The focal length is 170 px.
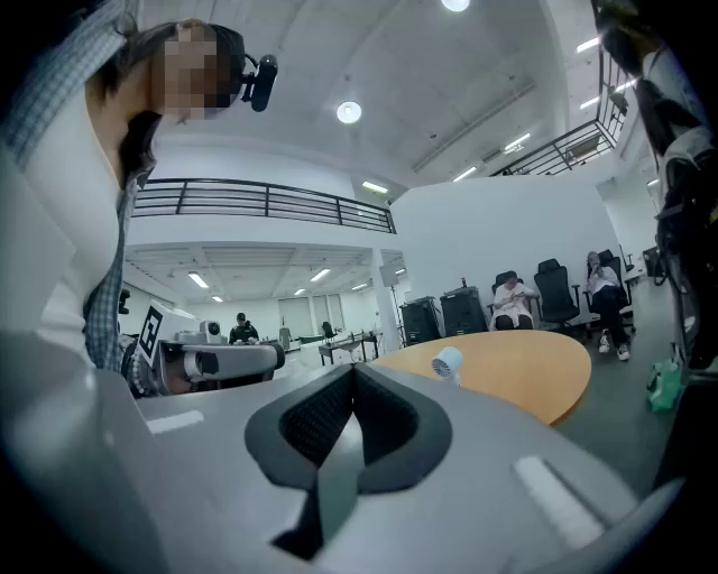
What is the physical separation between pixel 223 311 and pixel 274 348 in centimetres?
653.5

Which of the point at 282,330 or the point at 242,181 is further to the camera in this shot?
the point at 282,330

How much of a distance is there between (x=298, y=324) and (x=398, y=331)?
410.2 cm

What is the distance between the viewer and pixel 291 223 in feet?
8.39

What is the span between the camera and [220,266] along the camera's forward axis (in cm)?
286.2

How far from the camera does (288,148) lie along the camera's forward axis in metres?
2.94

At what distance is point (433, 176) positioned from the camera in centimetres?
547.1

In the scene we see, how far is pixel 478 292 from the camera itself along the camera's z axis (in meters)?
2.28

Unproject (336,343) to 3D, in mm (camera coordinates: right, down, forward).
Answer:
(-380, 1083, 2778)

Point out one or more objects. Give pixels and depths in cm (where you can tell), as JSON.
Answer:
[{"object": "table", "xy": [527, 375]}, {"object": "fan", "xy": [447, 361], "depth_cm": 30.6}]

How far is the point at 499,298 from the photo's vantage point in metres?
1.99

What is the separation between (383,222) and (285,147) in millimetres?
2806

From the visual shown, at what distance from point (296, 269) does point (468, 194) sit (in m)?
3.90

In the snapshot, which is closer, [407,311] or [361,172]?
[407,311]

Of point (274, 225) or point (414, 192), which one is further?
point (414, 192)

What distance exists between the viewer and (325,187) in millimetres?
3417

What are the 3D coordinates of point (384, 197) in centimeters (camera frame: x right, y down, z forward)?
(90.0, -286.3, 550.5)

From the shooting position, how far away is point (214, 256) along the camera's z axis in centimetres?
248.8
